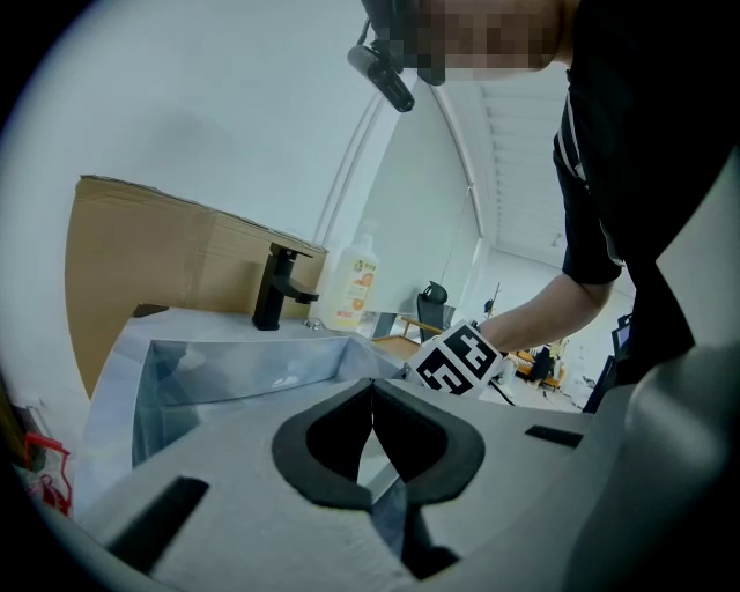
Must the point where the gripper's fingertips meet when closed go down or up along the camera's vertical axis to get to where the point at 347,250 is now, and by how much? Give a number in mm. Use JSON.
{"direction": "up", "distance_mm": 164}

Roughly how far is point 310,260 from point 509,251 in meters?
4.695

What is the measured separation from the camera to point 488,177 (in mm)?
2058

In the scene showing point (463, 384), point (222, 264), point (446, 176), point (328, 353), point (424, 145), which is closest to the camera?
point (463, 384)

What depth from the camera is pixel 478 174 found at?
196.3cm

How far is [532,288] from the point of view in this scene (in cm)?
305.4

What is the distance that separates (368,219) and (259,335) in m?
0.740

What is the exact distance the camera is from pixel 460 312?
345.0 centimetres

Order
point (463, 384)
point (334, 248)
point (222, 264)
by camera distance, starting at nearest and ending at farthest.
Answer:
1. point (463, 384)
2. point (222, 264)
3. point (334, 248)

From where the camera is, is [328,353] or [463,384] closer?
[463,384]

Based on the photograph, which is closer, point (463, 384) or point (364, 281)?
point (463, 384)

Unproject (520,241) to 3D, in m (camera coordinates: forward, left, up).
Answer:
(3.051, -3.343, 1.174)

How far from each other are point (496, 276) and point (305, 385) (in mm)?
4466

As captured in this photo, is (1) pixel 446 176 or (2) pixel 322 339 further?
(1) pixel 446 176

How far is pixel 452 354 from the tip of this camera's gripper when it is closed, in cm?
8.4

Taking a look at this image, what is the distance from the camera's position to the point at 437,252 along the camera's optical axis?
1.651 metres

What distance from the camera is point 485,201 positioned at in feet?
8.146

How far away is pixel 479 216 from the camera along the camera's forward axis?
106.89 inches

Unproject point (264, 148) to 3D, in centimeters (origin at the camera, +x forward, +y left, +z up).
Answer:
(28.5, 23.5, 32.5)

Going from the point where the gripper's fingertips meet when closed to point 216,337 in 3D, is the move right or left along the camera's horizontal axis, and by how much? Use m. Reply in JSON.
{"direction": "left", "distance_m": 0.255}

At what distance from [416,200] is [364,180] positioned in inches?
30.69

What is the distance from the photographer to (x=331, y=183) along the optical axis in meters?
0.446

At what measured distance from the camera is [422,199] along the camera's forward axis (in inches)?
46.31

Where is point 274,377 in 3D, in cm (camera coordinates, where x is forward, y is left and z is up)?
(31.2, 19.5, -17.2)

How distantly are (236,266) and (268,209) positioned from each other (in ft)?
0.495

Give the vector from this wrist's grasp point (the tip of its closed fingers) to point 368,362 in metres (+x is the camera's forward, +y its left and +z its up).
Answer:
(0.298, 0.011, -0.114)

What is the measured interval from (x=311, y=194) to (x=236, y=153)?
0.210m
